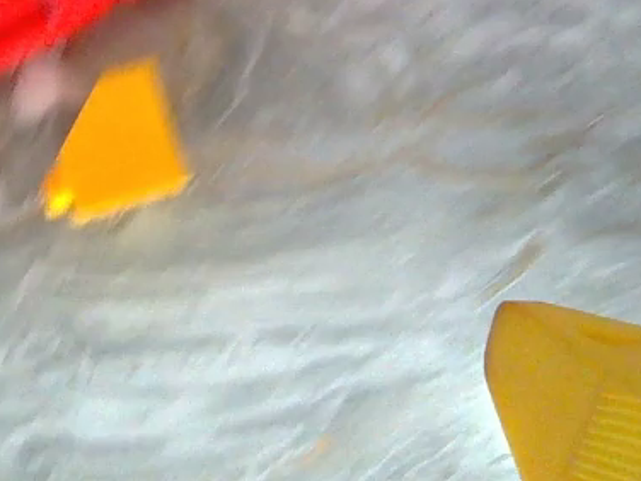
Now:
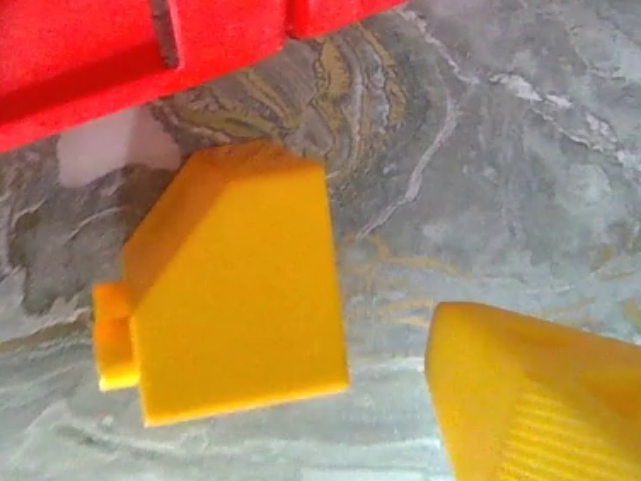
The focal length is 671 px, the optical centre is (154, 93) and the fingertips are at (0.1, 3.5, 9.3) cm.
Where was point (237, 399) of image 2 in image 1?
[125, 196]
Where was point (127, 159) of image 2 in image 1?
[59, 104]
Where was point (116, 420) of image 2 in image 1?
[80, 266]
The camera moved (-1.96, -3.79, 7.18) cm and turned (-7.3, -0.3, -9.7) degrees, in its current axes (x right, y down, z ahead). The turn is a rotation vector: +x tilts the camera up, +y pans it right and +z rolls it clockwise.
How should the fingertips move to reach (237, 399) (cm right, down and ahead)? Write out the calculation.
In image 1: (125, 196)
Lens distortion: small
With the camera's turn undone = (125, 196) rotated by (7.3, 0.3, 9.7) degrees = (119, 104)
Shift in y = 104 - 399 = -295 px
Pixels from centre = 104 - 93 = 11 px
Depth = (focal length * move down - pixels from centre * move ahead) / shift = (671 * (-3.79) - 11 * 7.18) / (-295) = (-2543.09 - 78.98) / (-295) = -2622.07 / (-295) = 8.9 cm
Right of the camera = (x - centre x) * depth / focal length = (237 - 154) * 8.9 / 671 = 1.1 cm
Down from the camera = (y - centre y) * depth / focal length = (399 - 93) * 8.9 / 671 = 4.1 cm
From the fingertips = (right, down, depth) - fingertips = (1.1, 4.1, 8.9) - (0.1, 3.5, 9.3) = (1.0, 0.6, -0.4) cm
Between the fingers? yes
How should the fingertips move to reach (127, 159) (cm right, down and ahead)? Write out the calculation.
In image 1: (59, 104)
Lens distortion: small
With the camera's turn undone = (59, 104) rotated by (7.3, 0.3, 9.7) degrees = (69, 3)
Shift in y = 3 - 159 = -156 px
Pixels from centre = 3 - 93 = -90 px
Depth = (focal length * move down - pixels from centre * move ahead) / shift = (671 * (-3.79) - (-90) * 7.18) / (-156) = (-2543.09 - (-646.2)) / (-156) = -1896.89 / (-156) = 12.2 cm
Right of the camera = (x - centre x) * depth / focal length = (127 - 154) * 12.2 / 671 = -0.5 cm
Down from the camera = (y - centre y) * depth / focal length = (159 - 93) * 12.2 / 671 = 1.2 cm
From the fingertips = (right, down, depth) - fingertips = (-0.5, 1.2, 12.2) - (0.1, 3.5, 9.3) = (-0.6, -2.3, 2.9) cm
Between the fingers? no
